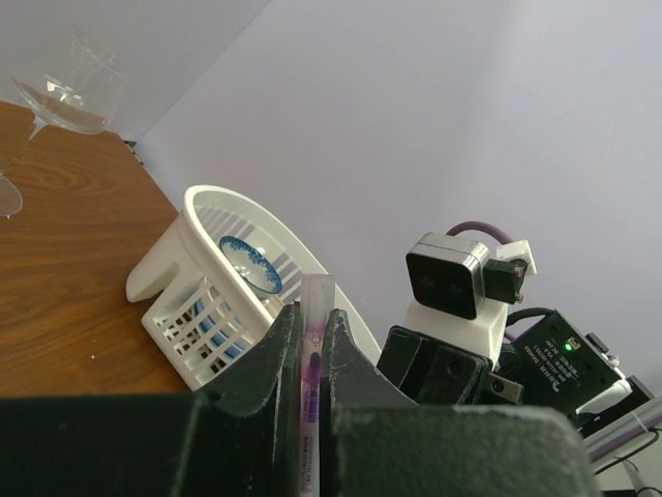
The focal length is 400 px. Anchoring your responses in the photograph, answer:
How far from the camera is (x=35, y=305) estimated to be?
41.1 cm

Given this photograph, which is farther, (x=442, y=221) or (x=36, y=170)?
(x=442, y=221)

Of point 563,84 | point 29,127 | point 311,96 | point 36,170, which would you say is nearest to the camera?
point 36,170

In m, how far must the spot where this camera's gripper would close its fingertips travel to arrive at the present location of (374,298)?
0.650

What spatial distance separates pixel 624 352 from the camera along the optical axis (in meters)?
0.695

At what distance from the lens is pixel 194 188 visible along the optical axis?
19.85 inches

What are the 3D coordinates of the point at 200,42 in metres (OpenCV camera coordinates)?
(-0.264, -0.402, 0.769)

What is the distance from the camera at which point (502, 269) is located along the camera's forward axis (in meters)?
0.212

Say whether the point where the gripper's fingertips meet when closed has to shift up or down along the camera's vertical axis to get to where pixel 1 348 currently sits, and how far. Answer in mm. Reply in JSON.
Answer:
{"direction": "down", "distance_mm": 62}

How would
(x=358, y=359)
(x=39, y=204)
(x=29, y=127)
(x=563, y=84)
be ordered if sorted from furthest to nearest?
(x=563, y=84), (x=29, y=127), (x=39, y=204), (x=358, y=359)

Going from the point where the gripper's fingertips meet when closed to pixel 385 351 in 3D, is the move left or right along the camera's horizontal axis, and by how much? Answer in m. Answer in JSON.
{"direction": "right", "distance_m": 0.035}

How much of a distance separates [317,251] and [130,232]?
1.107ft

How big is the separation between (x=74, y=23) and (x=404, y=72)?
0.534 meters

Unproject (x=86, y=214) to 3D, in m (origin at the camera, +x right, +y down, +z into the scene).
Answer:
(-0.358, -0.053, 0.569)

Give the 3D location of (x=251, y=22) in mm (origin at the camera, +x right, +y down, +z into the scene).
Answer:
(-174, -466, 812)

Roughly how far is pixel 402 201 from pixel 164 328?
47.4 cm

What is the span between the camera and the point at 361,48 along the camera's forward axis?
76.6 centimetres

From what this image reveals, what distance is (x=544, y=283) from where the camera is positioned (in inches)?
28.29

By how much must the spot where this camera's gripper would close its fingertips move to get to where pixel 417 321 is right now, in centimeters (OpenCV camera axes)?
(5.7, 1.8, 9.9)

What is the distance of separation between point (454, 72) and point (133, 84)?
59.3cm

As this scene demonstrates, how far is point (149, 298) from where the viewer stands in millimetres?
552

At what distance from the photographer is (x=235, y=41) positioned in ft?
2.698

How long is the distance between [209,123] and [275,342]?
831mm

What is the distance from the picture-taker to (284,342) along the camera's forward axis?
0.110 metres

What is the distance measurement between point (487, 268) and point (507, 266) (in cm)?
1.0

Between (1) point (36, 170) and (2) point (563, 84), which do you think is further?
(2) point (563, 84)

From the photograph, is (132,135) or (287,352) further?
(132,135)
